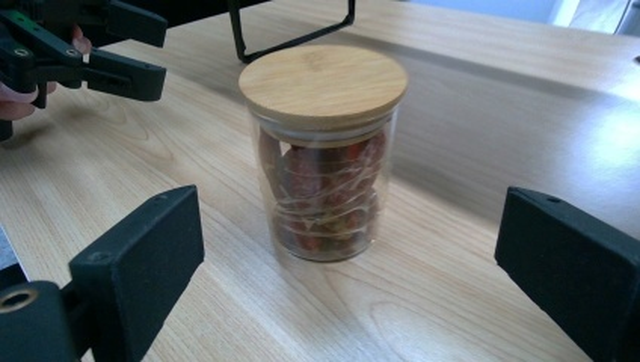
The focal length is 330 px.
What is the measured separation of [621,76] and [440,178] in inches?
10.37

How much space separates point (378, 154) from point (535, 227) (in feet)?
0.209

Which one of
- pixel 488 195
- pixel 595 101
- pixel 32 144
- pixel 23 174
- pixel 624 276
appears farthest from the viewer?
pixel 595 101

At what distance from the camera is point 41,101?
0.672ft

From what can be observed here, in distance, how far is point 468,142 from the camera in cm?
24.0

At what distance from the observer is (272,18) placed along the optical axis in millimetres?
505

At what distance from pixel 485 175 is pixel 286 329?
0.157 m

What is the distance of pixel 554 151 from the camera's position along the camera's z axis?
0.229 metres

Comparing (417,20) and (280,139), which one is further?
(417,20)

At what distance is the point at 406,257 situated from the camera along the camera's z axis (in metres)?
0.166

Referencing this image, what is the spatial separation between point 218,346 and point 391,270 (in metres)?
0.085

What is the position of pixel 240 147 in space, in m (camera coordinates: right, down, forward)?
(-0.058, -0.025, 0.245)

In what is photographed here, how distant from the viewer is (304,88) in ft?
0.406

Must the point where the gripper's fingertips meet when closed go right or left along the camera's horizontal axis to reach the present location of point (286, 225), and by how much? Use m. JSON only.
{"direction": "left", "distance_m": 0.025}

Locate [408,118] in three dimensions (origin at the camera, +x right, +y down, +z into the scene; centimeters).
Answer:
(7.3, -5.1, 26.9)

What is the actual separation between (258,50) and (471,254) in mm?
341

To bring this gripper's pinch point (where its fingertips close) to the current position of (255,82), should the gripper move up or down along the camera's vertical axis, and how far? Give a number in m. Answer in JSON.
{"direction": "up", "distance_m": 0.045}

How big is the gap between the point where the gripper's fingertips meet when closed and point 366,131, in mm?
27

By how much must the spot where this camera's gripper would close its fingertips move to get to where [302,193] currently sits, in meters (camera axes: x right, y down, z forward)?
(-0.016, -0.001, 0.024)

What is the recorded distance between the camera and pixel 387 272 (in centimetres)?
15.9

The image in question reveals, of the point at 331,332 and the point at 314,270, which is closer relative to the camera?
the point at 331,332

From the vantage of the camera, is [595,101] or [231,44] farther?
[231,44]

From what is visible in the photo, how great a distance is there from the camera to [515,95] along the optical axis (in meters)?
0.294

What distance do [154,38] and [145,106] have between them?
2.45 inches

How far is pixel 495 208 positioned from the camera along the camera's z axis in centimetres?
18.9

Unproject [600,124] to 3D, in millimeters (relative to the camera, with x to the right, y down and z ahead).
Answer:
(220, -44, 255)

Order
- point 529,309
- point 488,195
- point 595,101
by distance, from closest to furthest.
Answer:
point 529,309 → point 488,195 → point 595,101
